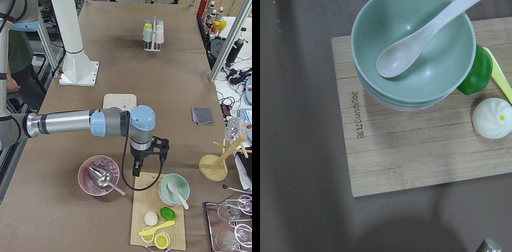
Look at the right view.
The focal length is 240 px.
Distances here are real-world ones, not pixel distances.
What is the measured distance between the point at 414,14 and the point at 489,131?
0.619 ft

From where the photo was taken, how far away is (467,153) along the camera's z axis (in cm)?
36.8

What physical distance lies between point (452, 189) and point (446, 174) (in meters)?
0.027

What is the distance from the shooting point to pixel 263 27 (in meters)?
0.371

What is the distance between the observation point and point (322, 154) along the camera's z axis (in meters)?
0.366

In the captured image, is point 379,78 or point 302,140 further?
point 302,140

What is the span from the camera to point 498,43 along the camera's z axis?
0.377 metres

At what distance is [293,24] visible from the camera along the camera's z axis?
373mm

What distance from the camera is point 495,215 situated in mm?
371

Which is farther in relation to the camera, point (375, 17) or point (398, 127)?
point (398, 127)

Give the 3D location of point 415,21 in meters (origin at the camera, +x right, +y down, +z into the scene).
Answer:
(0.038, -0.133, 0.309)

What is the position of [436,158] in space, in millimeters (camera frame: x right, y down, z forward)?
(77, 50, 366)

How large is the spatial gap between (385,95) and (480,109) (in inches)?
6.39

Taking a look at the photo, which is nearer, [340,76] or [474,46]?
[474,46]

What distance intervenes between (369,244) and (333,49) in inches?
11.77

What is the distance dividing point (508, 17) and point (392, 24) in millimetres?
204

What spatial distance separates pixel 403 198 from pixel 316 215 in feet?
0.432

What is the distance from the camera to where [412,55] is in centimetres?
29.8

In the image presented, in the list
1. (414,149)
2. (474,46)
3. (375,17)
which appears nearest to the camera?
(474,46)

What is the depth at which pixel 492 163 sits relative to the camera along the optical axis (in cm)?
36.9

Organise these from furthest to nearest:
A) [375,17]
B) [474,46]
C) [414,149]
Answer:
[414,149]
[375,17]
[474,46]

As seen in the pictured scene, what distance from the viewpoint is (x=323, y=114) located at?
36.8cm

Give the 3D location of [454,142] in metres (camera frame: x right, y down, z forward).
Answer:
(0.104, 0.024, 0.368)
